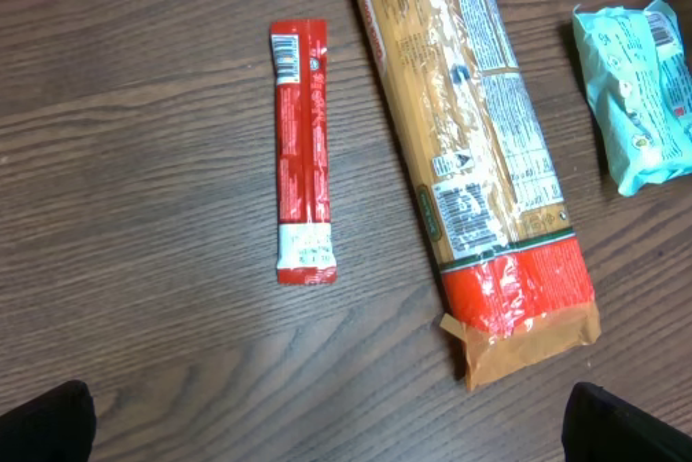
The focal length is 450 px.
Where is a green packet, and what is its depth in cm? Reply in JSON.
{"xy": [643, 96], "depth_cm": 27.1}
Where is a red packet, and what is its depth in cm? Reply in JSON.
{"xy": [308, 263], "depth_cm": 25.0}
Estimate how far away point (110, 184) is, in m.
0.245
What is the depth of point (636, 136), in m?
0.270
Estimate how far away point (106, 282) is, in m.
0.239
